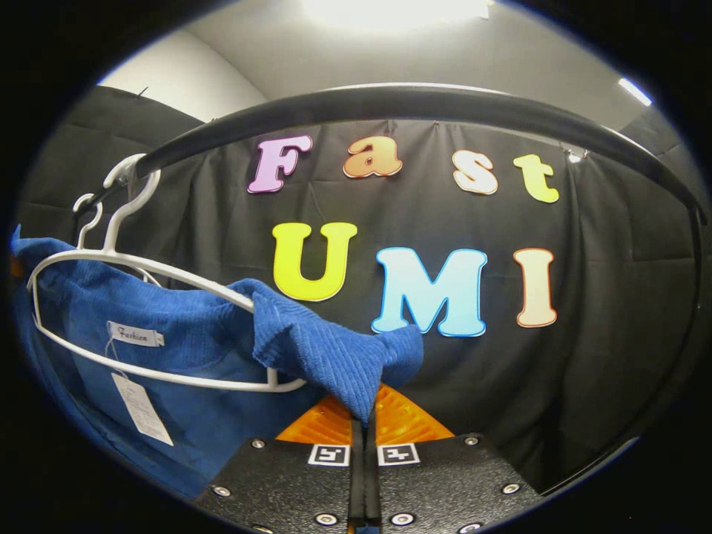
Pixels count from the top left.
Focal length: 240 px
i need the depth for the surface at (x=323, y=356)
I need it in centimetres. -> about 11.3 centimetres
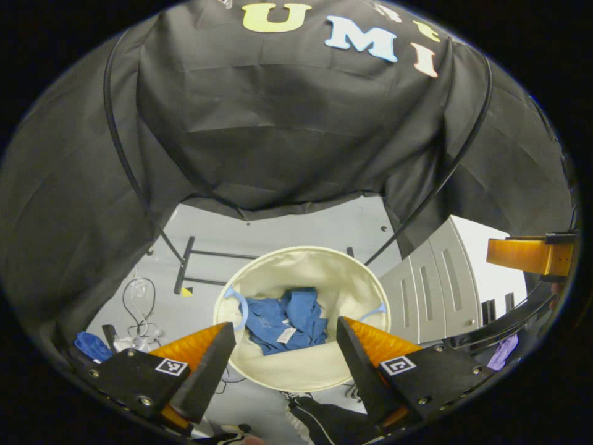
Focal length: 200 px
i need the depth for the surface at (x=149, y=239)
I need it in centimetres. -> about 82.6 centimetres
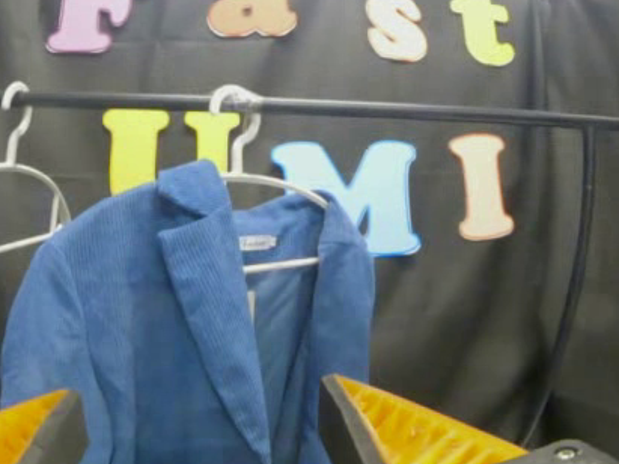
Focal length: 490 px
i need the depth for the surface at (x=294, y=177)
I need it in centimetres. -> about 119.7 centimetres
